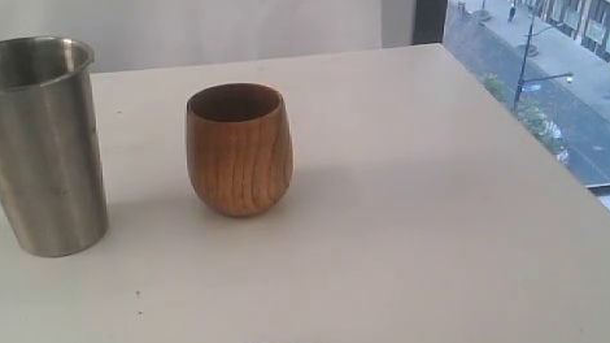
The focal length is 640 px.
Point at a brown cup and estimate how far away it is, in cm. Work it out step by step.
Pixel: (238, 138)
Opposite edges: (236, 83), (242, 216)
Apparent size = √((242 - 236)² + (216 - 83)²) = 133 px
Physical size ≈ 9.5 cm
Depth = focal length × physical size / apparent size = 640 × 9.5 / 133 = 45.7 cm
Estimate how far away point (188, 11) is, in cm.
78.7
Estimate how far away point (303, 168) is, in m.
0.545
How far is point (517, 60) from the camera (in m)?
2.214
